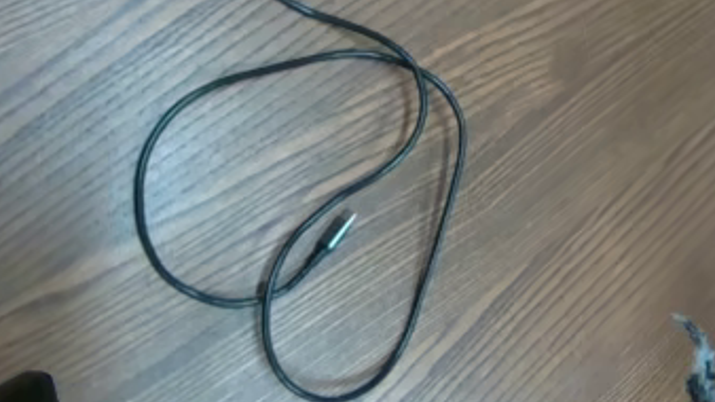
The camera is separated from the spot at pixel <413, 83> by 0.46m.
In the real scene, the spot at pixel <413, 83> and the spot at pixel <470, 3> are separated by 0.07m, point to point.
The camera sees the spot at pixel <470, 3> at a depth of 0.48m.
